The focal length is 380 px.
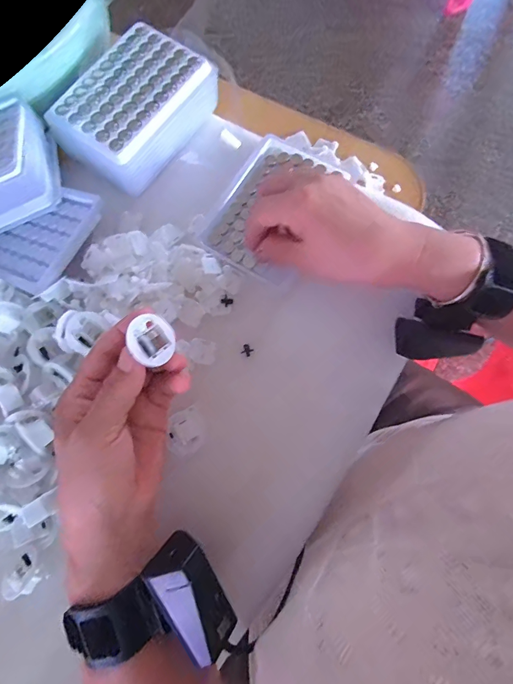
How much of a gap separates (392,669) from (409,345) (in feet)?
0.693

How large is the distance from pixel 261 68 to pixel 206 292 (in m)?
1.274

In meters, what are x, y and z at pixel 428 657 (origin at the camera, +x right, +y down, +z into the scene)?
(0.070, 0.129, 0.156)

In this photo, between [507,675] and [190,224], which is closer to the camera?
[507,675]

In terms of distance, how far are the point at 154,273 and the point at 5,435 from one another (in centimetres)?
16.5

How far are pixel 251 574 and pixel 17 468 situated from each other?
191 millimetres

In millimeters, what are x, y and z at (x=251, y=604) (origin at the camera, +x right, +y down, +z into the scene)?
(-3, 196, 283)

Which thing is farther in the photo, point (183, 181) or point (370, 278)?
point (183, 181)

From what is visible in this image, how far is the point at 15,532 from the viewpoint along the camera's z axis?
279mm

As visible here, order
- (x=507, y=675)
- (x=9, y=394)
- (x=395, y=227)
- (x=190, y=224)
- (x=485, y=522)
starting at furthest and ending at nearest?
(x=190, y=224) → (x=9, y=394) → (x=395, y=227) → (x=485, y=522) → (x=507, y=675)

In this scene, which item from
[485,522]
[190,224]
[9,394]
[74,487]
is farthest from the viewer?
[190,224]

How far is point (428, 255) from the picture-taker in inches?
10.08

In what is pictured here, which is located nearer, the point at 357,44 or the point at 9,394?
the point at 9,394

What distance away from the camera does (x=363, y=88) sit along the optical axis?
1.201 metres

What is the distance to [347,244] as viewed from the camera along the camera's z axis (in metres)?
0.258

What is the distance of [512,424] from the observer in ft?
0.696

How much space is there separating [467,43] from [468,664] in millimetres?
1689

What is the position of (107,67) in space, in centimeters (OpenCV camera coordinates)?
(-13.1, -24.1, 33.5)

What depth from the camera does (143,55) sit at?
33.5 cm

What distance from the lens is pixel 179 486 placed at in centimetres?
28.5

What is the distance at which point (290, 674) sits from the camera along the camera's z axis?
182 millimetres

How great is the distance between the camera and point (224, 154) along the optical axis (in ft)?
1.183

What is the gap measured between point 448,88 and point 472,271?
4.351ft
